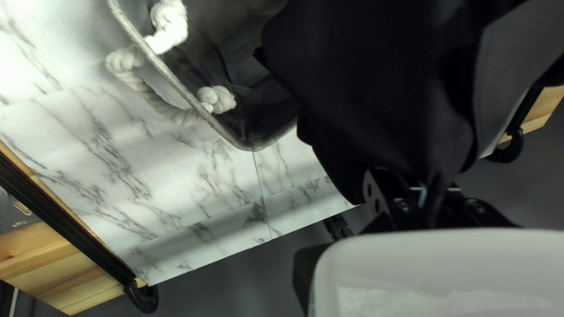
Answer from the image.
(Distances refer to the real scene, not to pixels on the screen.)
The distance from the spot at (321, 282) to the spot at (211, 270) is 69.8 cm.
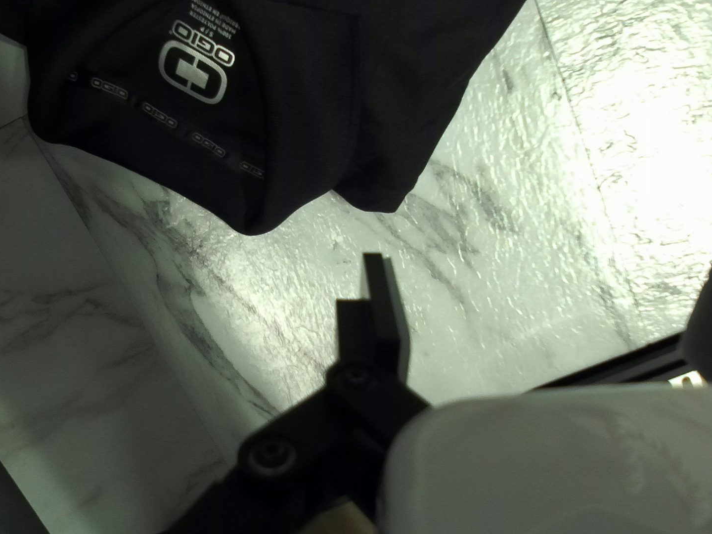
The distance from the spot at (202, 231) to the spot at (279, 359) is 10.2 cm.
